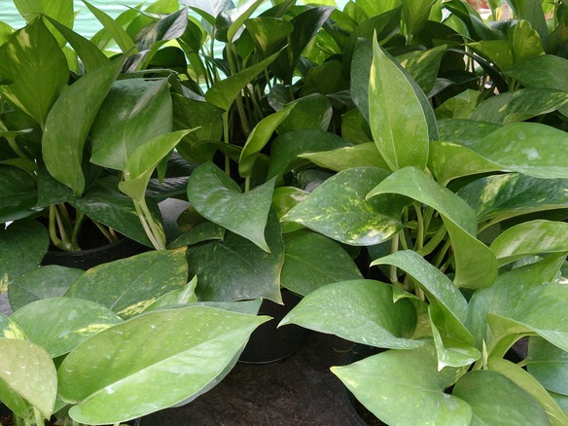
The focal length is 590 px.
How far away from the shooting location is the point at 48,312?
0.46 meters

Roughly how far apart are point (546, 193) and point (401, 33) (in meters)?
0.56

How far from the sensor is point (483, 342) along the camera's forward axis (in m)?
0.48

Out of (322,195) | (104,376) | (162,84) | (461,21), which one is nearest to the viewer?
(104,376)

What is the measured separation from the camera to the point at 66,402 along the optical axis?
0.41m

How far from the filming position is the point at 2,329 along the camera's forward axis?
41 centimetres

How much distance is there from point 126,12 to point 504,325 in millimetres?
760

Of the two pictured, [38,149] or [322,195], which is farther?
[38,149]

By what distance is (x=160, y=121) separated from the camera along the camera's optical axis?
0.65m

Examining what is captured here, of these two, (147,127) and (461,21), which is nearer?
(147,127)

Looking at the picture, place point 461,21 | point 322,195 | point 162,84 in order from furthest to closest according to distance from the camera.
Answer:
point 461,21 > point 162,84 > point 322,195

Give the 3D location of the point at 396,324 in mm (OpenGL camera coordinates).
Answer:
(103, -103, -539)

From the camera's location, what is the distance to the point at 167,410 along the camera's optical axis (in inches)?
27.2

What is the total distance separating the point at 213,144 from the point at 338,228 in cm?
27

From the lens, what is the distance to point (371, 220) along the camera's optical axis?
546 mm

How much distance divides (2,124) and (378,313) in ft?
1.56

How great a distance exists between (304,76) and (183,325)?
65 cm

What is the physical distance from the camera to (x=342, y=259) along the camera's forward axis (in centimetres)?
64

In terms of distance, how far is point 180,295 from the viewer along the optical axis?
509mm

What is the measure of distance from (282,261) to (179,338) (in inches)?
9.3

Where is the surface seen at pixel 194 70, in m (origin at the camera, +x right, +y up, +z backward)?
(-0.16, 0.25, -1.04)

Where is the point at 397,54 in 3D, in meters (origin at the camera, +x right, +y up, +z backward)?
(0.16, 0.22, -0.83)

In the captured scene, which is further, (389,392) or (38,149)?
(38,149)
